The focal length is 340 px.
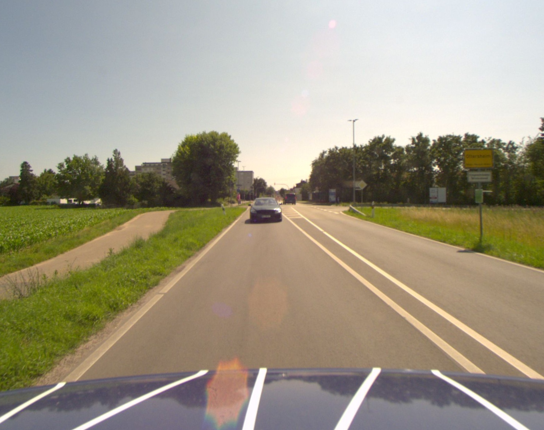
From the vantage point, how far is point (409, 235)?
559 inches

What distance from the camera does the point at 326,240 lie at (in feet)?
40.8

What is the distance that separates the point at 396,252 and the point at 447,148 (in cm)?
5833

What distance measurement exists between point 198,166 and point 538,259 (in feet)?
191

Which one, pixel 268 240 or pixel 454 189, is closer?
pixel 268 240

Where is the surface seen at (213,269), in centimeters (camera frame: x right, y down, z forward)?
(-138, 126, 787)

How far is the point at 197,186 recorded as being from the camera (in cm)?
6228

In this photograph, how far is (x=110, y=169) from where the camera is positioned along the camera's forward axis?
74.3m

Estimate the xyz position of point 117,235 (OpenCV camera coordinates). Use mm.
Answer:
(-9083, 1204, 19394)

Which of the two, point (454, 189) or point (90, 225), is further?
point (454, 189)

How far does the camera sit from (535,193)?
5629cm

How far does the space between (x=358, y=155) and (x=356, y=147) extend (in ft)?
7.85

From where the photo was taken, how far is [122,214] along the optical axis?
3555cm

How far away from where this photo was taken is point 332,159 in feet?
203

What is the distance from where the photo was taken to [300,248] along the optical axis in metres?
10.5

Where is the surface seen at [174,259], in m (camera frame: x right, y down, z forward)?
(-2.51, 1.12, 8.51)

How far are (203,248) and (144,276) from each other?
3.94 metres

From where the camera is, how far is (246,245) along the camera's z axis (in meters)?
11.4

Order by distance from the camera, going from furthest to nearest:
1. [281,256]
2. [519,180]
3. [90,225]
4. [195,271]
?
[519,180] → [90,225] → [281,256] → [195,271]

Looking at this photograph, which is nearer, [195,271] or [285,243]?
[195,271]

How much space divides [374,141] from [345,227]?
4739cm

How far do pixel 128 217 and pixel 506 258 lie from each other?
2975cm

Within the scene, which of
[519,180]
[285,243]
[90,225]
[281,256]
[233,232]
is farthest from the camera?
[519,180]
